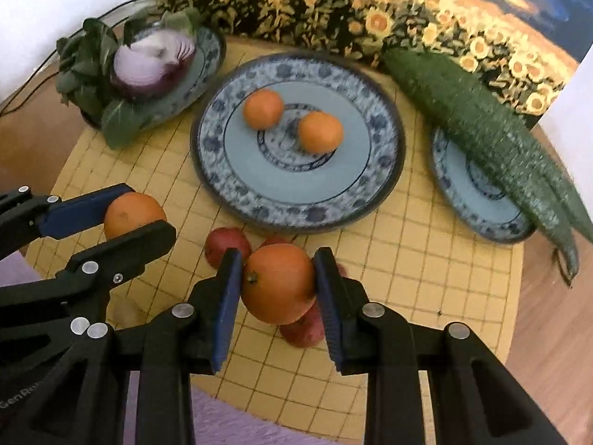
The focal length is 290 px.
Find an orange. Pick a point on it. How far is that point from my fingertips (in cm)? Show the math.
Where the fingertips would meet: at (283, 260), depth ≈ 12.9 cm
Orange: at (320, 130), depth ≈ 21.1 cm
Forward = object depth - fingertip depth = 21.1 - 12.9 = 8.2 cm
Right of the fingertips ≈ 2.8 cm
Down from the fingertips ≈ -7.4 cm
Distance = √(forward² + right² + down²) = √(8.2² + 2.8² + (-7.4)²) = 11.4 cm
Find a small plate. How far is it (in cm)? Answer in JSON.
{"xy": [273, 185], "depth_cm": 22.3}
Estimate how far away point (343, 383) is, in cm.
16.4
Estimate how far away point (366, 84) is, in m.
0.250
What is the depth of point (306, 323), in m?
0.159
